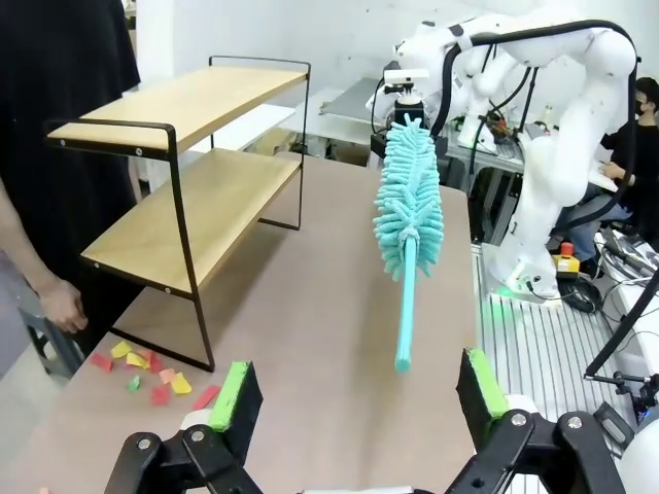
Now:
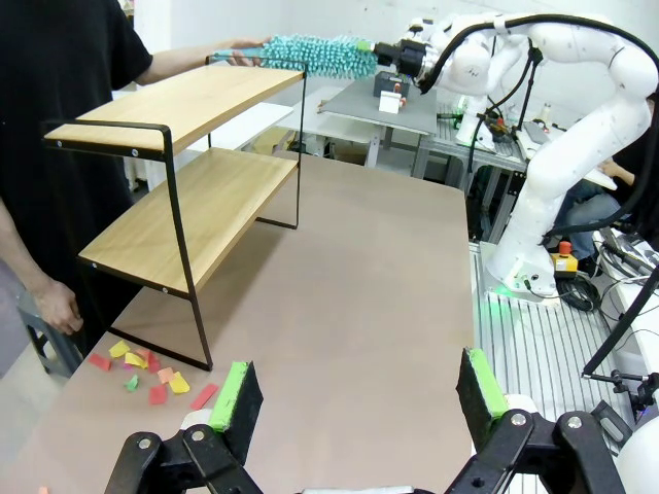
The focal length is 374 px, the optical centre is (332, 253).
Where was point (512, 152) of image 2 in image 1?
[513, 154]
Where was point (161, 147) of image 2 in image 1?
[165, 146]
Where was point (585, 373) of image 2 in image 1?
[587, 374]
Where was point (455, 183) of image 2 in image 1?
[457, 185]
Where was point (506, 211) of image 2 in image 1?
[507, 213]
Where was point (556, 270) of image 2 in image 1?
[558, 271]
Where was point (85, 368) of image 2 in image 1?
[87, 369]
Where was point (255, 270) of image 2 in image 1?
[258, 271]
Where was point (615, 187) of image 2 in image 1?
[615, 189]
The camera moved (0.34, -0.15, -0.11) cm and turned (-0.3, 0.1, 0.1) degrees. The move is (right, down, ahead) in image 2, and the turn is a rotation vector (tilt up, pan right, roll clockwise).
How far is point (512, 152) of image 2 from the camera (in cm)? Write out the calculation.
In image 1: (513, 154)
Lens distortion: too large to triangulate
Depth by eye ≈ 195.8 cm
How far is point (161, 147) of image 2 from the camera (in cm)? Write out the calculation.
In image 1: (165, 146)
Lens distortion: too large to triangulate
Depth by eye ≈ 30.4 cm
